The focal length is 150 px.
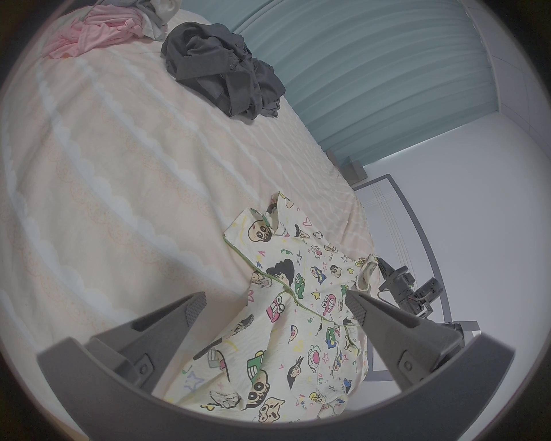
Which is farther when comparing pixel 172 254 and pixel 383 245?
pixel 383 245

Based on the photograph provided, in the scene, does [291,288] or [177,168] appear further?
[291,288]

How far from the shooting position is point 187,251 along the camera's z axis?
0.452ft

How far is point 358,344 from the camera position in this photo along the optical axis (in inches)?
11.78

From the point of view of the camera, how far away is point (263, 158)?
1.046ft

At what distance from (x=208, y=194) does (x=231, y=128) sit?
17.4cm

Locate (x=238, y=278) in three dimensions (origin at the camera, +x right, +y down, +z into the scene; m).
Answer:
(-0.043, 0.071, 0.172)

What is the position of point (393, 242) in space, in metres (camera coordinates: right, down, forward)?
(0.770, 0.143, 0.801)

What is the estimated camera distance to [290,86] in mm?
952

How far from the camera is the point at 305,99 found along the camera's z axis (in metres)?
1.026

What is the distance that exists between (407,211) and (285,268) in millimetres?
1120

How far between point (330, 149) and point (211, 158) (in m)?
1.543

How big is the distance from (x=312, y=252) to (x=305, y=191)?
20.8 cm

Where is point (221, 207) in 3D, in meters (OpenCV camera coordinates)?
(-0.070, -0.018, 0.191)

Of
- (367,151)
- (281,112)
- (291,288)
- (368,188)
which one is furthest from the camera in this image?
(367,151)

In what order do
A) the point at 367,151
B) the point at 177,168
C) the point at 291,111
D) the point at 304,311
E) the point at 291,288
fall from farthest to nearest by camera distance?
1. the point at 367,151
2. the point at 291,111
3. the point at 304,311
4. the point at 291,288
5. the point at 177,168

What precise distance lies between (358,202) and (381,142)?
100.6cm

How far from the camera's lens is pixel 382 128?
1102 mm

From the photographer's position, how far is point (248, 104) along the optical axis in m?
0.262

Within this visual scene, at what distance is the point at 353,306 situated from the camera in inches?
3.15

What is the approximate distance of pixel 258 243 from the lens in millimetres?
218

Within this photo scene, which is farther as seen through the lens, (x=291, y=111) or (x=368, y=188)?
(x=368, y=188)

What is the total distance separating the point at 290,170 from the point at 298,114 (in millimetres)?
1082
